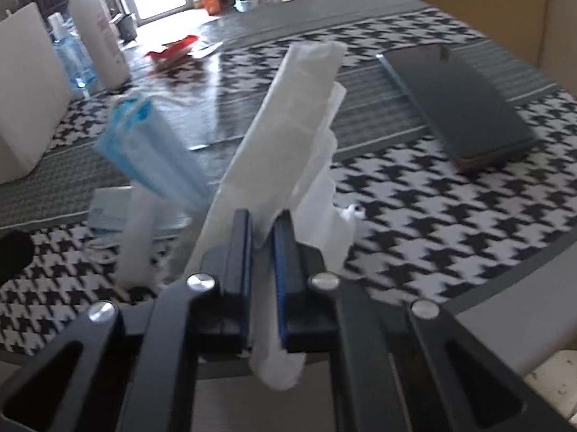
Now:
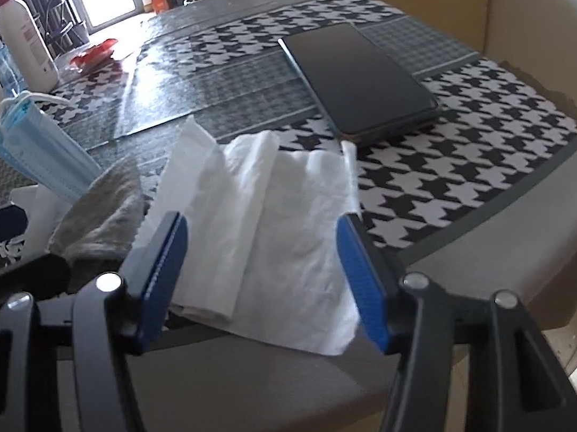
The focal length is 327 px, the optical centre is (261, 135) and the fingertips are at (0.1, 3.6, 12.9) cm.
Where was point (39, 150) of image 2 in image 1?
[156, 156]
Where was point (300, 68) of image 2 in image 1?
[408, 86]
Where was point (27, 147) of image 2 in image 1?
[145, 152]
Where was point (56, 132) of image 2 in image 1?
[173, 138]
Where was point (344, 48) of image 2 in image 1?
[448, 71]
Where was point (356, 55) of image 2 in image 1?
[459, 79]
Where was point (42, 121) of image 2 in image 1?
[162, 125]
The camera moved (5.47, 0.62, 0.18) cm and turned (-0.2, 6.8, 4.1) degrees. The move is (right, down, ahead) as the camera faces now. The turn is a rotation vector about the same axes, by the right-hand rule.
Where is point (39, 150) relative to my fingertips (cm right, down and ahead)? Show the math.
In image 1: (156, 156)
Lens distortion: too large to triangulate
Estimated depth ≈ 15.5 cm
Right of the camera ≈ -12.7 cm
Down from the camera ≈ 0.9 cm
From the fingertips = (right, down, depth) − fingertips = (-12.7, 0.9, 15.5) − (0.1, 3.6, 12.9) = (-12.8, -2.7, 2.6) cm
Between the fingers? no
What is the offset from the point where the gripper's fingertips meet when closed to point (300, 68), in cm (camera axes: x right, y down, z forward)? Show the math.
In image 1: (408, 86)
Lens distortion: too large to triangulate
Estimated depth ≈ 25.4 cm
Right of the camera ≈ 3.1 cm
Down from the camera ≈ -5.4 cm
From the fingertips = (right, down, depth) − fingertips = (3.1, -5.4, 25.4) − (0.1, 3.6, 12.9) = (3.0, -9.0, 12.5) cm
Between the fingers? no
